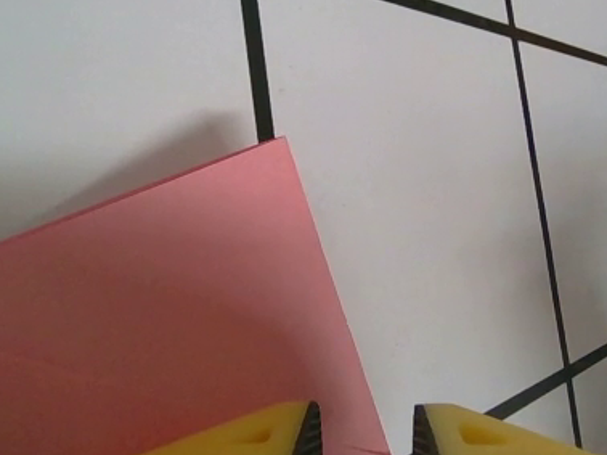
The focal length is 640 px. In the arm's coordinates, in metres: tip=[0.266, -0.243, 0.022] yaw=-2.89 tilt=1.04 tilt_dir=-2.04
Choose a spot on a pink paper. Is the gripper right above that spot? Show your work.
Pink paper: pixel (172, 309)
Going straight down, the gripper lands at: (286, 423)
Gap right in the picture ≈ -0.023 m
Gap up in the picture ≈ 0.017 m
Picture right, in the arm's axes = (cos(yaw), sin(yaw)) = (cos(-2.89), sin(-2.89)) = (-0.969, -0.249)
Picture up, in the arm's axes = (-sin(yaw), cos(yaw)) = (0.249, -0.969)
Move = gap right · picture right + gap up · picture up = -0.023 · (-0.969, -0.249) + 0.017 · (0.249, -0.969) = (0.027, -0.011) m
New position = tip + move = (0.266, -0.243) + (0.027, -0.011) = (0.293, -0.254) m
Length of the move = √(0.027² + (-0.011)²) = 0.029 m
Lined up (within 0.02 m)? 0.029 ≥ 0.02, so no
